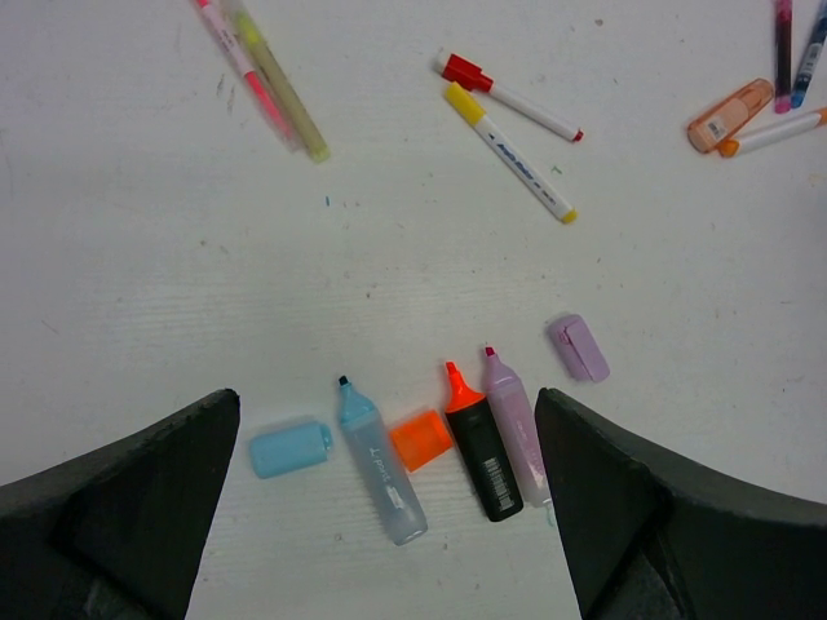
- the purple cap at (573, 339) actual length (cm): 5
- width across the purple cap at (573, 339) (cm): 2
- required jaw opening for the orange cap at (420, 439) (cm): 3
